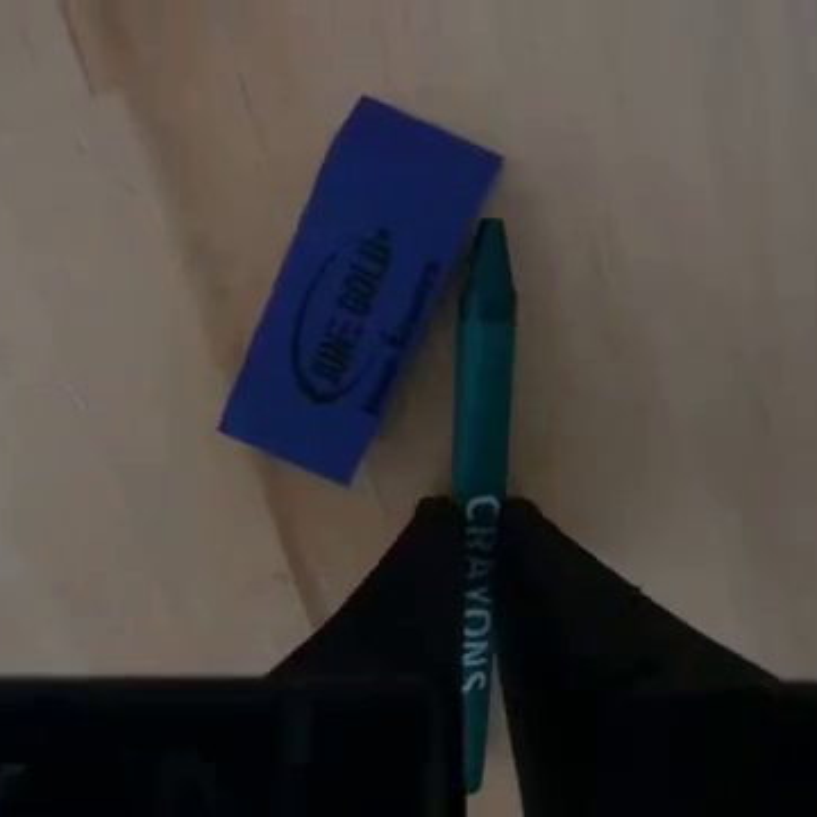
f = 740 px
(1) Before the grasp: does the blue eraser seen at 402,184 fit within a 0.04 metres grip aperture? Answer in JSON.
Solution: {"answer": true}
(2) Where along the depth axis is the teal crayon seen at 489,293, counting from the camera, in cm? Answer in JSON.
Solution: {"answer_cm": 8.4}
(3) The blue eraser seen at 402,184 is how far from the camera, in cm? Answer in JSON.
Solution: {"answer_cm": 8.1}
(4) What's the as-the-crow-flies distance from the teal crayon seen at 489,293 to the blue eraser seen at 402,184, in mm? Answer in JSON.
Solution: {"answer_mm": 15}
